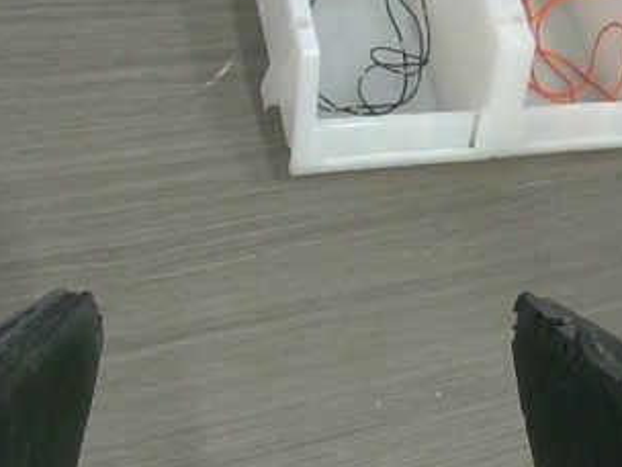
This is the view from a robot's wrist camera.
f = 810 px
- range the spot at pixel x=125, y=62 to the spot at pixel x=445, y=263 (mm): 210
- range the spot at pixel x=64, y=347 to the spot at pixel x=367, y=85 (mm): 371
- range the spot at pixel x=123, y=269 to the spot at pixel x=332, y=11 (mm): 206
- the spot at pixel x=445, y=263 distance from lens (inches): 17.8
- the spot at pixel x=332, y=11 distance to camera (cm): 48.9
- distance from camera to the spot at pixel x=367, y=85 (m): 0.477
